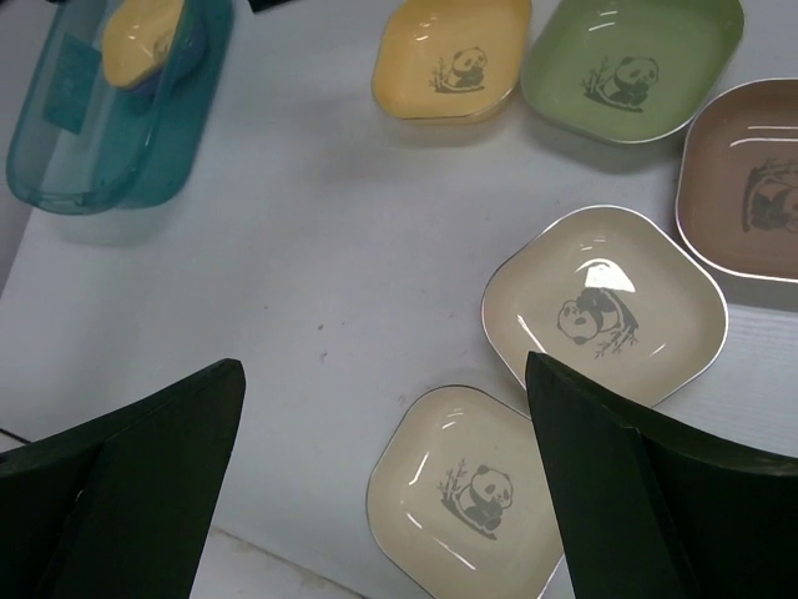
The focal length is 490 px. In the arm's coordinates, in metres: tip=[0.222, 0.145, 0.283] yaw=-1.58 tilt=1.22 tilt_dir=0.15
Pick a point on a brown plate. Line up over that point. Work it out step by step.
Brown plate: pixel (738, 187)
Where the gripper would land: (528, 423)
Offset right in the picture ≈ 0.166 m
Offset up in the picture ≈ 0.160 m
Picture right, in the arm's axes = (cos(yaw), sin(yaw)) = (cos(-1.58), sin(-1.58)) = (-0.009, -1.000)
Picture up, in the arm's axes = (-sin(yaw), cos(yaw)) = (1.000, -0.009)
Move = offset right · picture right + offset up · picture up = 0.166 · (-0.009, -1.000) + 0.160 · (1.000, -0.009) = (0.159, -0.167) m
New position = tip + move = (0.222, 0.145) + (0.159, -0.167) = (0.381, -0.022) m
Length of the move = √(0.159² + (-0.167)²) = 0.231 m
Lined up already (within 0.02 m)? 0.231 ≥ 0.02, so no
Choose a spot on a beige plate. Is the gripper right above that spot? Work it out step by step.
Beige plate: pixel (602, 293)
Where the gripper would land: (528, 423)
Offset right in the picture ≈ 0.064 m
Offset up in the picture ≈ 0.093 m
Picture right, in the arm's axes = (cos(yaw), sin(yaw)) = (cos(-1.58), sin(-1.58)) = (-0.009, -1.000)
Picture up, in the arm's axes = (-sin(yaw), cos(yaw)) = (1.000, -0.009)
Move = offset right · picture right + offset up · picture up = 0.064 · (-0.009, -1.000) + 0.093 · (1.000, -0.009) = (0.092, -0.065) m
New position = tip + move = (0.222, 0.145) + (0.092, -0.065) = (0.314, 0.080) m
Length of the move = √(0.092² + (-0.065)²) = 0.113 m
Lined up (within 0.02 m)? 0.113 ≥ 0.02, so no
